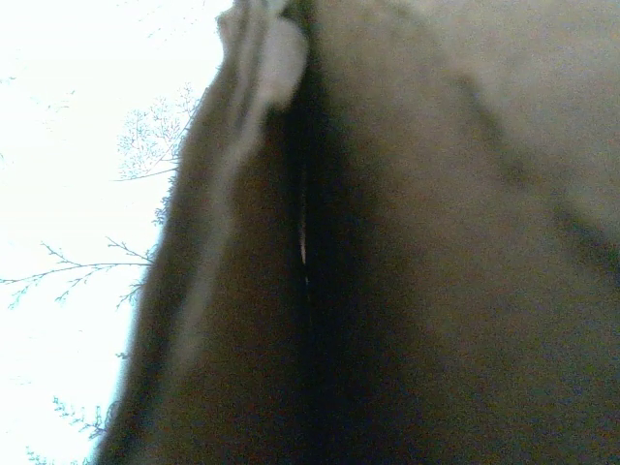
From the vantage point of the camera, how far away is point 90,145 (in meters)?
0.178

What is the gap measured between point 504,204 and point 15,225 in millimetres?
222

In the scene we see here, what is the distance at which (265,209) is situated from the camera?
0.147 meters

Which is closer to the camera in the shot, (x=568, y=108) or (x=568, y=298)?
(x=568, y=298)

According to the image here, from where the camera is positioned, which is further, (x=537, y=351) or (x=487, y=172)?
(x=487, y=172)

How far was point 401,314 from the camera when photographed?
0.520 feet

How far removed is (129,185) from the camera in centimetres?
17.5

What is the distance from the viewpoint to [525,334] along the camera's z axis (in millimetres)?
153

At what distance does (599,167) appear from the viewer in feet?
0.563

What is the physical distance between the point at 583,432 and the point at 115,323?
7.57 inches

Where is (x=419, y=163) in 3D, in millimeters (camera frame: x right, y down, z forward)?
(50, -33, 176)

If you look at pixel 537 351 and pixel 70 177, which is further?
pixel 70 177

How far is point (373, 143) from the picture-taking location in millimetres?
178

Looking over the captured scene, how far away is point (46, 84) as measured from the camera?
0.604ft

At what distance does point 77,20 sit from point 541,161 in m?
0.241

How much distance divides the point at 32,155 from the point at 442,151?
0.193m

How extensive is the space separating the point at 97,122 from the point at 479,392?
209mm

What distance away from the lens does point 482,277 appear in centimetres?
16.1

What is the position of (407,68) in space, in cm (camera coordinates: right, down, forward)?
(4.8, -8.3, 19.0)

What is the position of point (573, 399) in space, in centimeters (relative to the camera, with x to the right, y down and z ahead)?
(10.1, 6.5, 14.6)

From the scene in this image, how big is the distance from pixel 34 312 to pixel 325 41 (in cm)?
18.4
